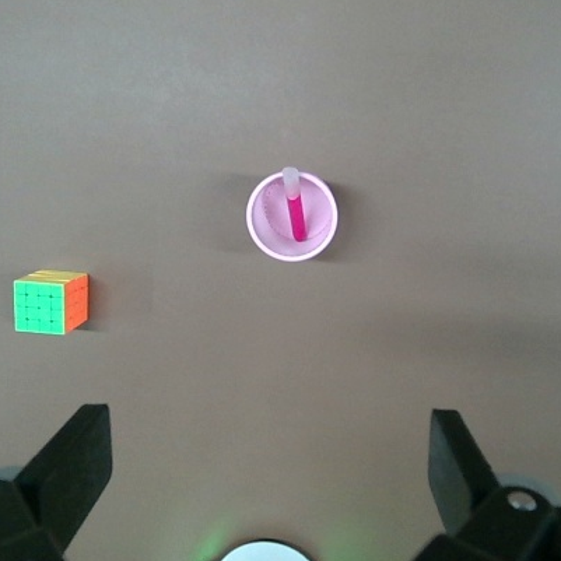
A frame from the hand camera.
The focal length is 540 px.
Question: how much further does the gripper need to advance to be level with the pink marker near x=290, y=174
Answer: That'd be 15.1 inches.

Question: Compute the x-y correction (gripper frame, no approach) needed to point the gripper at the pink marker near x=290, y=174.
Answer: You'd move 0.2 inches to the left and 3.6 inches up.

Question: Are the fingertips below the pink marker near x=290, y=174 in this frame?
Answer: Yes.

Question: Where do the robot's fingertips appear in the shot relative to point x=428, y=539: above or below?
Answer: In the shot, the robot's fingertips are above point x=428, y=539.

